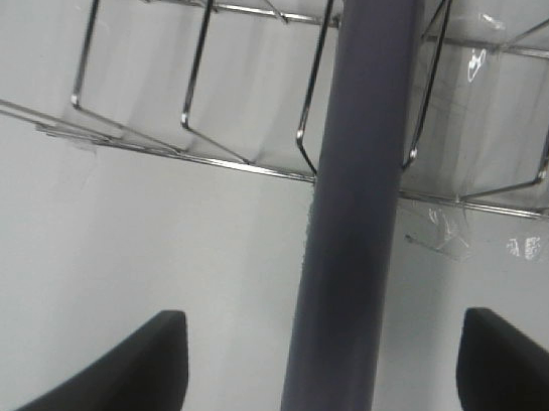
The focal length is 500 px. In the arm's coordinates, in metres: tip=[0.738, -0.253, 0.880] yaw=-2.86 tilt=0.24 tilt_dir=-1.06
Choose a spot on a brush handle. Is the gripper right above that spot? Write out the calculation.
Brush handle: pixel (353, 243)
Going straight down, the gripper lands at: (328, 282)
Offset right in the image ≈ 0.008 m
Offset up in the image ≈ 0.013 m
Image right, in the arm's axes = (cos(yaw), sin(yaw)) = (cos(-2.86), sin(-2.86)) = (-0.961, -0.278)
Image up, in the arm's axes = (-sin(yaw), cos(yaw)) = (0.278, -0.961)
Move = offset right · image right + offset up · image up = 0.008 · (-0.961, -0.278) + 0.013 · (0.278, -0.961) = (-0.004, -0.015) m
Goal = tip + move = (0.738, -0.253) + (-0.004, -0.015) = (0.734, -0.268) m
Distance to move = √((-0.004)² + (-0.015)²) = 0.016 m
Lined up (within 0.02 m)? 0.016 < 0.02, so yes
